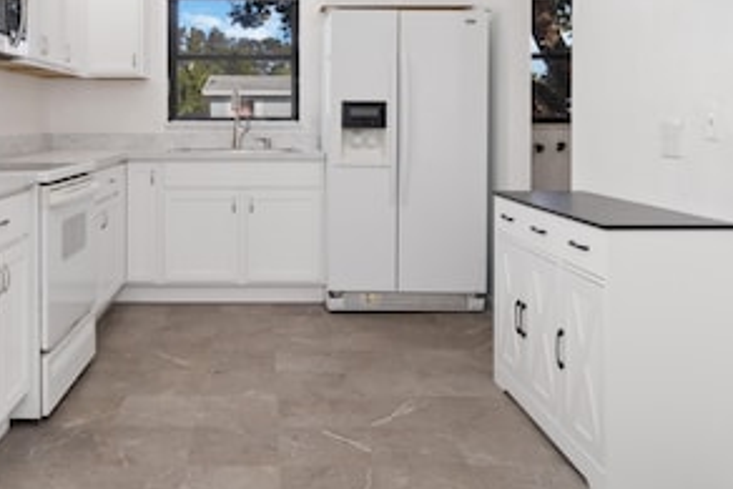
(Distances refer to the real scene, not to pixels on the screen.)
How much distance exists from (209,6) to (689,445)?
394 cm

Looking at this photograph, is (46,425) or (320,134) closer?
(46,425)

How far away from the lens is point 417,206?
4.48m

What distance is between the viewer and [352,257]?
4.48 metres

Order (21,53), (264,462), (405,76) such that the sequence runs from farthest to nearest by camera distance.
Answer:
1. (405,76)
2. (21,53)
3. (264,462)

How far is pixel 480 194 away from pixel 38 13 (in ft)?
8.95

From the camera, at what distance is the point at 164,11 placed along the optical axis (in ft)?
15.7

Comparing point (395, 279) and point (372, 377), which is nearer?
point (372, 377)

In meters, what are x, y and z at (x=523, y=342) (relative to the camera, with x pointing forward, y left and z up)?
(3.04, -0.58, -0.36)

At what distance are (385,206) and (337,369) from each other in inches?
50.3

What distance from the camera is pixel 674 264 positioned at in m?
2.37

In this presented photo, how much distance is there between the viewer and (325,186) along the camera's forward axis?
4538mm

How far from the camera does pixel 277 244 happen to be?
15.1 ft

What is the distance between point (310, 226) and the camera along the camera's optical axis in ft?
15.1

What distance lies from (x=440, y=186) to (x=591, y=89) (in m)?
1.36

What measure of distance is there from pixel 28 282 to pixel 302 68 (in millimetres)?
2915

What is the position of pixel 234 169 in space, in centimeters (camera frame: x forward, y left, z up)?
(448, 84, 48)

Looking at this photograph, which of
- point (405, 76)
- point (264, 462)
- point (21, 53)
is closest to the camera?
point (264, 462)

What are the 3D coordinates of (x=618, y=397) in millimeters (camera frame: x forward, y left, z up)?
(2391, -724, -433)

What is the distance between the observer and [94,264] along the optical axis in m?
3.48

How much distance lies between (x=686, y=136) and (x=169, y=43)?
11.5 ft

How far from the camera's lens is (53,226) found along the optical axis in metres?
2.75

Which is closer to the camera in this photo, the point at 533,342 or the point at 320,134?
the point at 533,342
